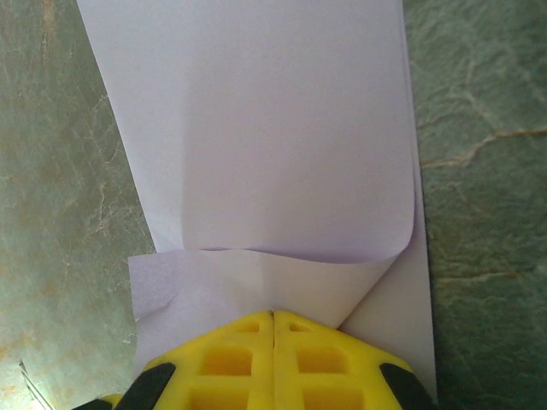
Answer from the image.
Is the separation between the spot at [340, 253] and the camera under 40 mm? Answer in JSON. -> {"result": false}
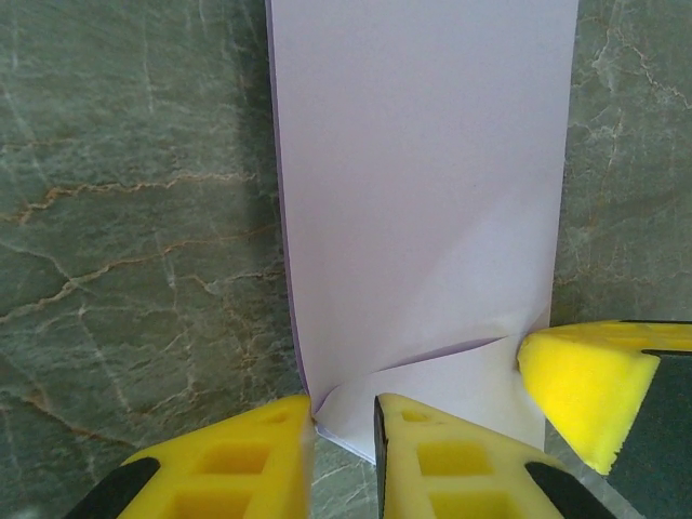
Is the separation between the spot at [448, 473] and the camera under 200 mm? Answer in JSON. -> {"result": true}
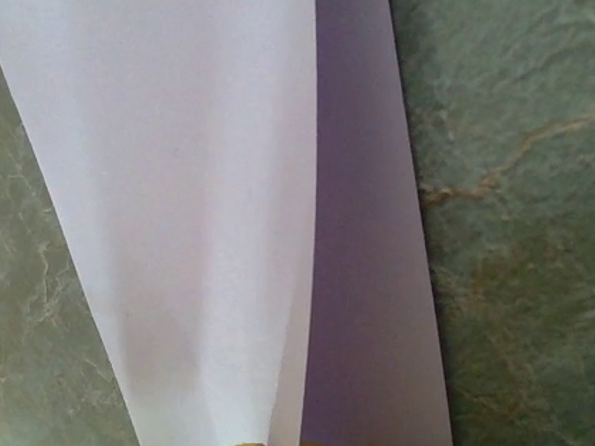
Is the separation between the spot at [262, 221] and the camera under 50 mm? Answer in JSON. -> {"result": false}
